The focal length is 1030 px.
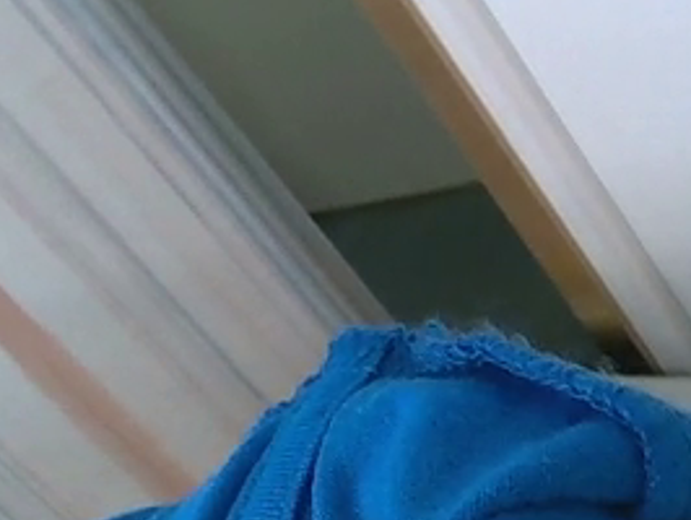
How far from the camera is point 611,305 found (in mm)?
936

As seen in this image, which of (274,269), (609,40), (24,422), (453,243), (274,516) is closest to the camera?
(274,516)

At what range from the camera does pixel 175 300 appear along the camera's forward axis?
0.95 metres

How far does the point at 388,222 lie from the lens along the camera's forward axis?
3.69 meters

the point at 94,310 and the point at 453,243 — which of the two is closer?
the point at 94,310

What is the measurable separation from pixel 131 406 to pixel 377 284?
2.46 meters

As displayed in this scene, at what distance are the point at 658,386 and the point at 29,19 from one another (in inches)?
24.56

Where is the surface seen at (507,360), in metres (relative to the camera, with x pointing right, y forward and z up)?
(0.015, 0.090, -0.009)

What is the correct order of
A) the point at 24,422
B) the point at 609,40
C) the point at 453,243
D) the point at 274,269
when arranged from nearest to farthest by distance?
the point at 609,40 < the point at 24,422 < the point at 274,269 < the point at 453,243

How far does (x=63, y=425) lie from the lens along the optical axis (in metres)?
0.88

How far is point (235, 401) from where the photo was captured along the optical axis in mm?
976

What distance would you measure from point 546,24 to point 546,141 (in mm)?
118

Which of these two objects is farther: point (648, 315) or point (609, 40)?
point (648, 315)

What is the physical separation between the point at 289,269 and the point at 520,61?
334 mm

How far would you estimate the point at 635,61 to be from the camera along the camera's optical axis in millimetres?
720

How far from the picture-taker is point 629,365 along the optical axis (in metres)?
0.98

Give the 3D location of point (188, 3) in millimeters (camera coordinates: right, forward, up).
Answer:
(-532, 3534, 878)

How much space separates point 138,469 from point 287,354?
0.588ft

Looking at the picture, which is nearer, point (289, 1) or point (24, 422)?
point (24, 422)

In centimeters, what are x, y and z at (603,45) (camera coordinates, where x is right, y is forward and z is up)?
(18.8, 72.7, 15.6)

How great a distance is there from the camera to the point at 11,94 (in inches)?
34.33

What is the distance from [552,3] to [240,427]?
48.9 cm

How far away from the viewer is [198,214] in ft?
3.17
